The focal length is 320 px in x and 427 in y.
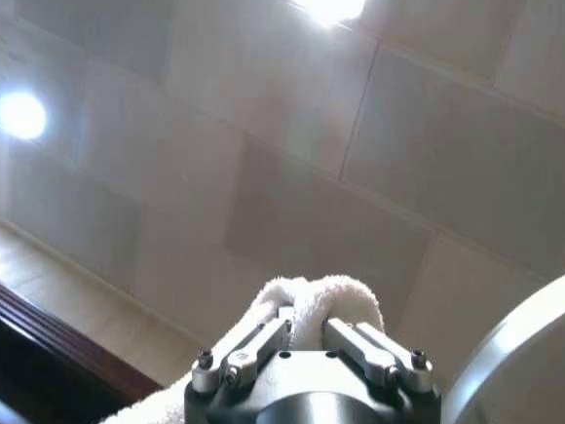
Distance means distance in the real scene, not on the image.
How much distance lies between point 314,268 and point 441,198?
15.74 inches

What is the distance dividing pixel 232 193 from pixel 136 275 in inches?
17.82

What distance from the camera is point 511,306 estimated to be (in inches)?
34.35

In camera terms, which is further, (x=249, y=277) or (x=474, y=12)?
(x=249, y=277)

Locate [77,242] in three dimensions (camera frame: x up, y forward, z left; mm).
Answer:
(-86, 1203, 779)

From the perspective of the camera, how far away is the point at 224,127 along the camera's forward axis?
0.998 meters

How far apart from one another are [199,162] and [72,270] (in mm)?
619

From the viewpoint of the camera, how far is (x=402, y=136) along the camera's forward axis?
0.884 metres

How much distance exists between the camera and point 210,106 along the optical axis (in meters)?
0.999

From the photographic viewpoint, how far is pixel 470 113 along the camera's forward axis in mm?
836

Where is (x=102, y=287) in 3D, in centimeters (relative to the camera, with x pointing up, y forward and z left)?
(-21.0, 118.7, 67.3)

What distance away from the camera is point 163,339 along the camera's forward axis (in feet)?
3.639

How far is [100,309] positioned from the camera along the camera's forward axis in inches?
43.96

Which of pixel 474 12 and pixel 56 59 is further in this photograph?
pixel 56 59

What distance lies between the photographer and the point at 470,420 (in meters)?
0.597

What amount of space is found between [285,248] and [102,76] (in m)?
0.753

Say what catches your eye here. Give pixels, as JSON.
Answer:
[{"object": "white towel", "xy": [313, 292]}]

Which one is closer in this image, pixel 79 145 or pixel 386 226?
pixel 386 226
